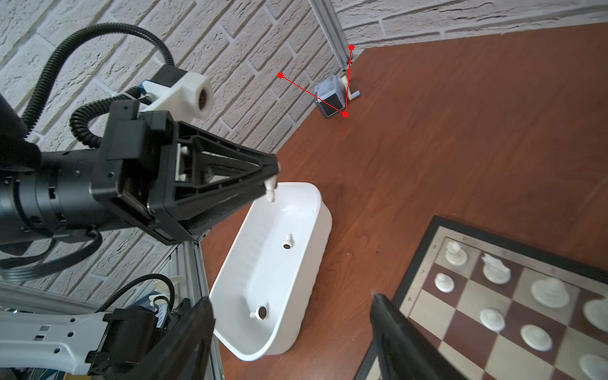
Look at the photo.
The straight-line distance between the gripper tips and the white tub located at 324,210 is 24 centimetres.
